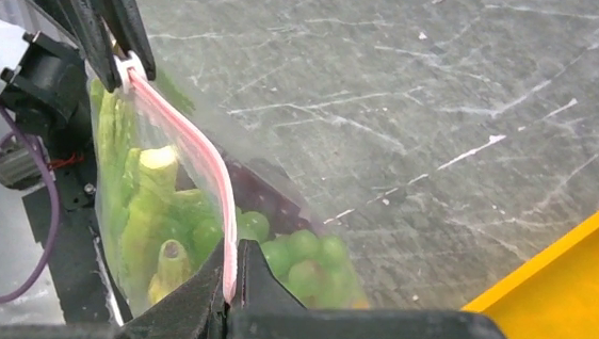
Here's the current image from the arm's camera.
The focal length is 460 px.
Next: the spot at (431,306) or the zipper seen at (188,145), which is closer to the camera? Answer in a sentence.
Out of the spot at (431,306) and the zipper seen at (188,145), closest to the camera is the zipper seen at (188,145).
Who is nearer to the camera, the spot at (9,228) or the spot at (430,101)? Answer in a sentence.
Out of the spot at (9,228) and the spot at (430,101), closest to the camera is the spot at (9,228).
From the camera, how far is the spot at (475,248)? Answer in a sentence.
In this image, the depth of the spot at (475,248) is roughly 51.9 centimeters.
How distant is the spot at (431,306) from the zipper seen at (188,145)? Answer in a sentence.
Going straight from the zipper seen at (188,145) to the spot at (431,306) covers 39.7 centimeters.
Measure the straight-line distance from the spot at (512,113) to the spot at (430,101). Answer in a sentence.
The segment joining the spot at (512,113) and the spot at (430,101) has a length of 10.1 centimeters.
